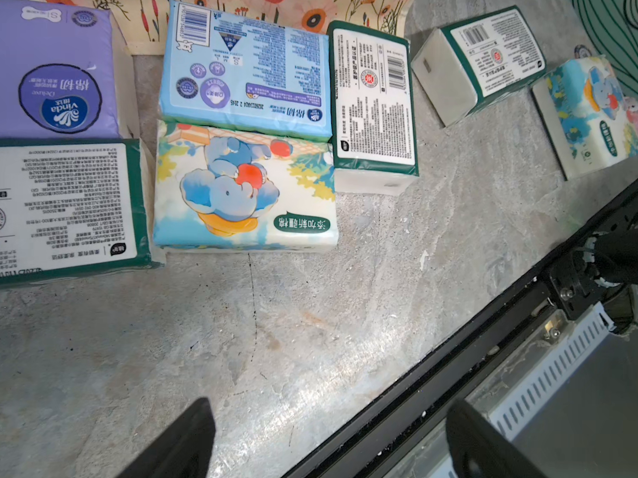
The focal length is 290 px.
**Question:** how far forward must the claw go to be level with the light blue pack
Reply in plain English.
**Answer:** Approx. 21 cm.

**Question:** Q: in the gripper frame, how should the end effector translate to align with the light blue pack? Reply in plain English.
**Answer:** Move 7 cm left and 10 cm up to align with the light blue pack.

